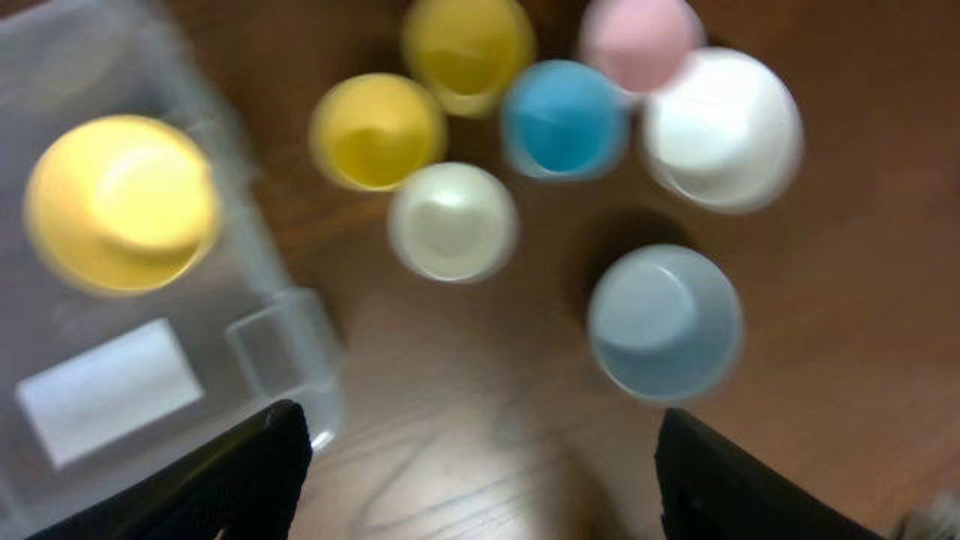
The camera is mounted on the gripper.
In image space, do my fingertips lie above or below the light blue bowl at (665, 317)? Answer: Below.
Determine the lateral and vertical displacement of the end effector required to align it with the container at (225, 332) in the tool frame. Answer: 204 mm to the left and 138 mm down.
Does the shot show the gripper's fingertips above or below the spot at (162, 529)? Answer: Above.
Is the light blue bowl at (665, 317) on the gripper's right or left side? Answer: Right.
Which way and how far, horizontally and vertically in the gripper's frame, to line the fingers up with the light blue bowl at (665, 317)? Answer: 162 mm to the right and 142 mm down.
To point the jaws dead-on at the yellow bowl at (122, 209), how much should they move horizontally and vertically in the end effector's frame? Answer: 268 mm to the left and 39 mm down.
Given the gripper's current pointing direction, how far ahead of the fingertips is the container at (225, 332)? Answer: About 261 mm.
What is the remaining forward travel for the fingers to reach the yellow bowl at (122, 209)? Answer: About 274 mm.
